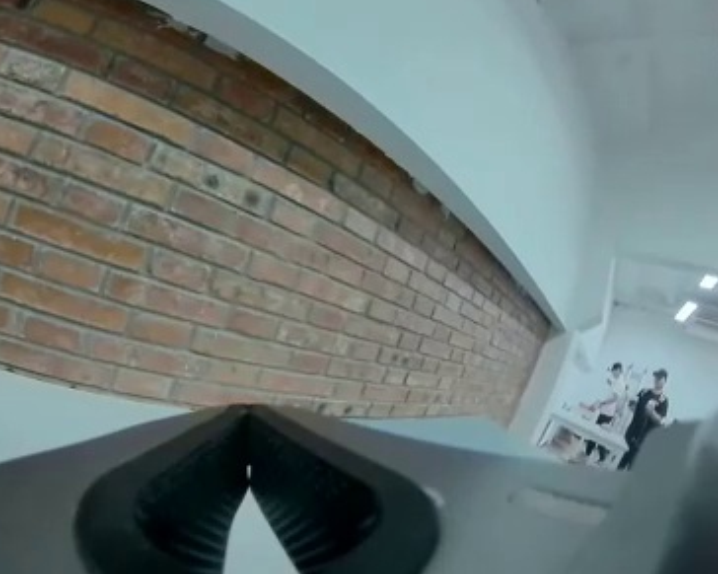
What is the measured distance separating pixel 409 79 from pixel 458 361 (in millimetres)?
1007

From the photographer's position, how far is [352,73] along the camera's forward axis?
42.1 cm

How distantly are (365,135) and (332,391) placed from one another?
0.606 m

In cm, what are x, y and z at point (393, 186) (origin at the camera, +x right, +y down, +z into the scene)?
(9.1, -24.2, 72.8)

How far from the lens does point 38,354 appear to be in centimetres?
28.5

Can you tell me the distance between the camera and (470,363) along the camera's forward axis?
51.13 inches

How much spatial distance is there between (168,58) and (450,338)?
113.3 centimetres

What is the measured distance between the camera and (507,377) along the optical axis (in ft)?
5.817

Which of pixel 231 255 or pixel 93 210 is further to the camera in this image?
pixel 231 255

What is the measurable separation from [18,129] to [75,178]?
0.397 feet

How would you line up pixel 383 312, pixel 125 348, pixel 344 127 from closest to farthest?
1. pixel 125 348
2. pixel 344 127
3. pixel 383 312

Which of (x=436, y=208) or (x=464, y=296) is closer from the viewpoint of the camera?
(x=436, y=208)

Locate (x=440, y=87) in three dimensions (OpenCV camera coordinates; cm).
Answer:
(19.7, -40.8, 57.9)

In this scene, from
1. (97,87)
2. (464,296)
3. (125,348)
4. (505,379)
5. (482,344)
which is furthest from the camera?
(505,379)

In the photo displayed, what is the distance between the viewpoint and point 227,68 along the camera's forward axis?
39.7cm

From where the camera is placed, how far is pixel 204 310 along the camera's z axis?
18.77 inches

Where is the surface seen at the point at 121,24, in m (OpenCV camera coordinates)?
(-0.328, -0.418, 0.256)

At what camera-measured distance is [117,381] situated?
0.390 meters

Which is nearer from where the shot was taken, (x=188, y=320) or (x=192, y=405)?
(x=188, y=320)

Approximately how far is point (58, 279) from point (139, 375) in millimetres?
224

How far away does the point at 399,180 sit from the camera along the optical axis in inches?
29.08

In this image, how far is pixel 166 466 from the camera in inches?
2.17

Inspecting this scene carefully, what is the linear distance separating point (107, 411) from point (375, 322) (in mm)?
637
